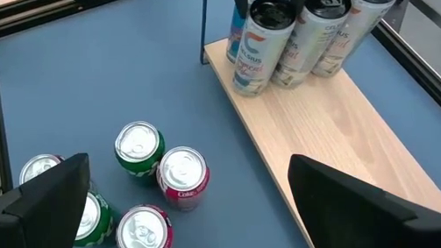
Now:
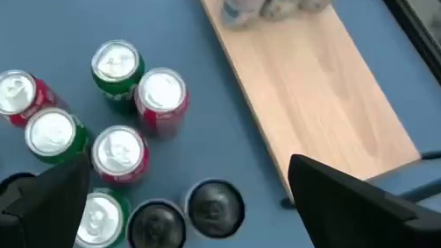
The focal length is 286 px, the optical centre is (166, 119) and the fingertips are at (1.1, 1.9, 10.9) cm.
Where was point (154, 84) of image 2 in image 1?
[175, 163]
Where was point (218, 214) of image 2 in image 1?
out of view
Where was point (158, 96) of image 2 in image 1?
[179, 175]
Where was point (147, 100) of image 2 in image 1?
[169, 179]
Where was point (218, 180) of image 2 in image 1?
out of view
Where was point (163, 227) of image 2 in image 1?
out of view
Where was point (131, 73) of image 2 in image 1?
[152, 152]
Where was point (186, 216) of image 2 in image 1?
out of view
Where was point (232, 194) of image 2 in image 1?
out of view
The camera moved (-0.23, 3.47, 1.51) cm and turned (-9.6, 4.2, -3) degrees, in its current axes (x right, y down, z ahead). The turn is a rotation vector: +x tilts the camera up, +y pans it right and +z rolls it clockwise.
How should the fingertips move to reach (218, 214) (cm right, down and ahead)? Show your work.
In image 1: out of view, so can't triangulate
Depth by eye: about 26.4 cm
Right of the camera = (x - centre x) * depth / focal length = (218 - 166) * 26.4 / 286 = 4.8 cm
Down from the camera = (y - centre y) * depth / focal length = (214 - 119) * 26.4 / 286 = 8.8 cm
Offset = (right, down, depth) - fingertips = (4.8, 8.8, 26.4) - (1.1, 1.9, 10.9) = (3.7, 6.9, 15.5) cm
Between the fingers? no
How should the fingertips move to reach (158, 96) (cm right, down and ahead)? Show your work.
In image 1: (179, 175)
Lens distortion: small
Without the rotation = (179, 175) rotated by (9.6, -4.2, 3) degrees = (156, 126)
Disparity in y = 126 - 96 = 30 px
Pixels from centre = 126 - 119 = 7 px
Depth = (focal length * move down - pixels from centre * move ahead) / disparity = (286 * 3.47 - 7 * 1.51) / 30 = (992.42 - 10.57) / 30 = 981.85 / 30 = 32.7 cm
Right of the camera = (x - centre x) * depth / focal length = (158 - 166) * 32.7 / 286 = -0.9 cm
Down from the camera = (y - centre y) * depth / focal length = (96 - 119) * 32.7 / 286 = -2.6 cm
Offset = (right, down, depth) - fingertips = (-0.9, -2.6, 32.7) - (1.1, 1.9, 10.9) = (-2.0, -4.5, 21.8) cm
Between the fingers? no
